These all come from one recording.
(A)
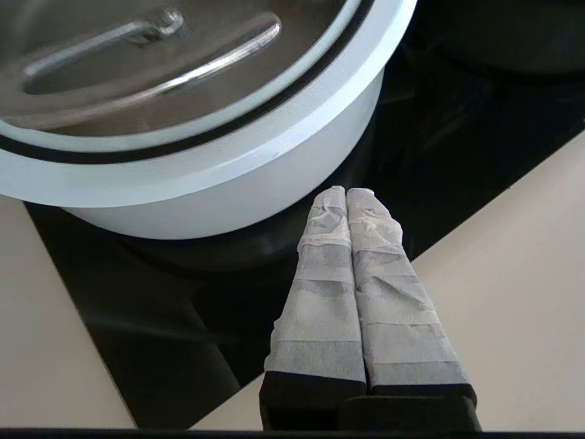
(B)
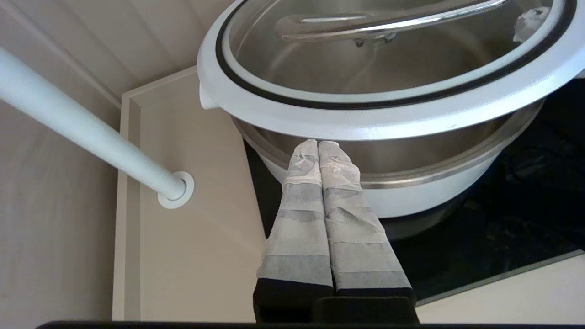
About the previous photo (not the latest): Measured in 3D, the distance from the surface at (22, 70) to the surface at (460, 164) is 0.285m.
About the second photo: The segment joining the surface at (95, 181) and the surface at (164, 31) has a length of 0.249m.
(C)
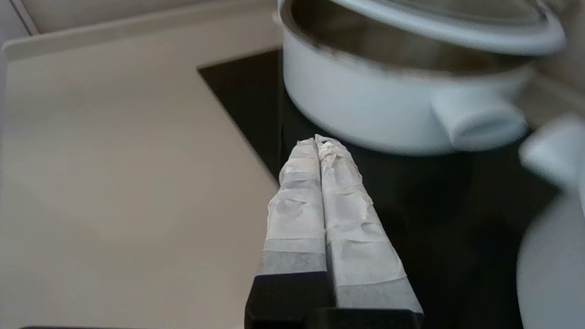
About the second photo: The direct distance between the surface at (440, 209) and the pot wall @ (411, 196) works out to 0.089m.
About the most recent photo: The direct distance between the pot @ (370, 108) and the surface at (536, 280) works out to 0.203m.
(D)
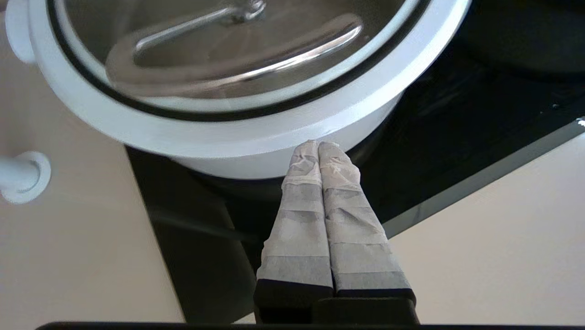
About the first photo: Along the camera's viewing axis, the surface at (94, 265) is 0.312m out.
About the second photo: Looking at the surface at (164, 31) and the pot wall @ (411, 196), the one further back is the surface at (164, 31).
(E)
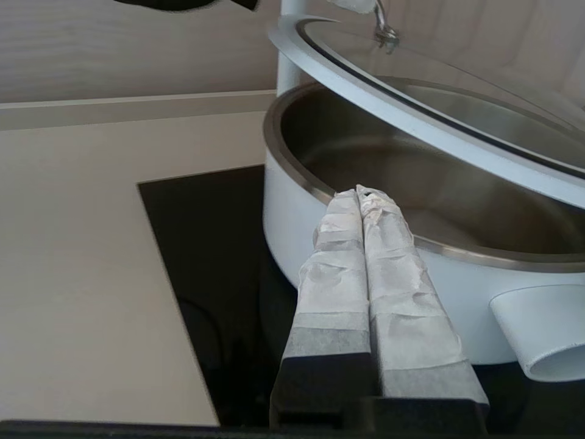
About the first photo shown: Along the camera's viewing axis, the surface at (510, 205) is 0.295m out.
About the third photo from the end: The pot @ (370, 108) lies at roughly 0.338m from the camera.
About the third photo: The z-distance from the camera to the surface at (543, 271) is 0.226m.
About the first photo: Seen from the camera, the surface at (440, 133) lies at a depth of 0.322m.
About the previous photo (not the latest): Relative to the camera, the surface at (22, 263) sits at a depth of 0.288m.
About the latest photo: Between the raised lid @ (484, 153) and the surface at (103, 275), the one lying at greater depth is the surface at (103, 275).
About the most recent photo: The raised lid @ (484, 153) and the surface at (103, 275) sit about 0.286m from each other.
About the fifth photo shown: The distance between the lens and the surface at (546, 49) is 0.442m.
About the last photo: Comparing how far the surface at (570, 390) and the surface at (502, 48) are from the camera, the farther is the surface at (502, 48).
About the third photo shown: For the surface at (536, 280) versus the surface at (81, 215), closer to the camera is the surface at (536, 280).
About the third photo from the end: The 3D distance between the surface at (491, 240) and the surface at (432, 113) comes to 0.134m.
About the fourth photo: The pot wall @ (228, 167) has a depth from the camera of 0.258m.
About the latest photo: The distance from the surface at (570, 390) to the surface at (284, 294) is 0.219m.
